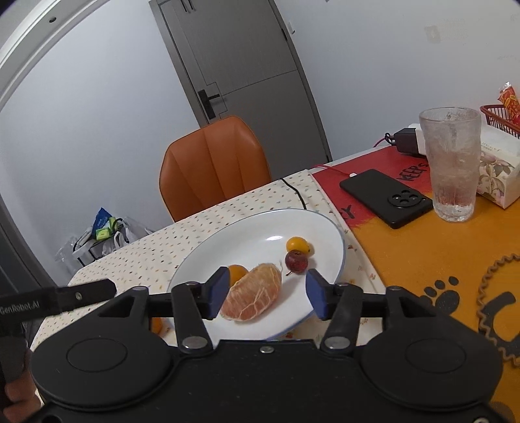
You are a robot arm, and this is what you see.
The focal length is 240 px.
> I need to know whether the peeled segment is narrow enough for fingers that open to 2 cm. Is it?
Options: Yes | No
No
> Which is it in the photo: is the small dark fruit at pixel (296,262) up or down from the phone?
Options: up | down
down
> Moving the peeled segment horizontally to reach the phone: right or left?
Options: left | right
right
> Horizontally in the photo, is the path from the phone to the small citrus to the right or to the left?
Options: left | right
left
> Moving the peeled segment toward the phone: up or down, as seen in the picture?
Options: up | down
up
